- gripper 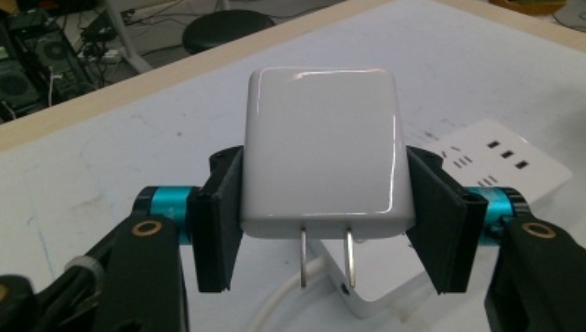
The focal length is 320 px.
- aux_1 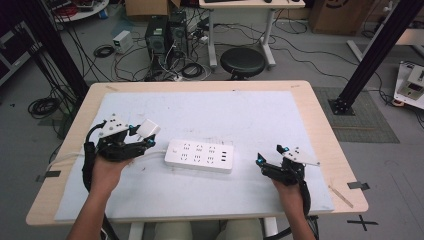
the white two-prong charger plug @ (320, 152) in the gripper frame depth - 9.7 cm.
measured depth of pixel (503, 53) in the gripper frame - 44.7 cm.
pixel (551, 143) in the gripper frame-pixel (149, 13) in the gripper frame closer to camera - Pixel (551, 143) in the gripper frame.
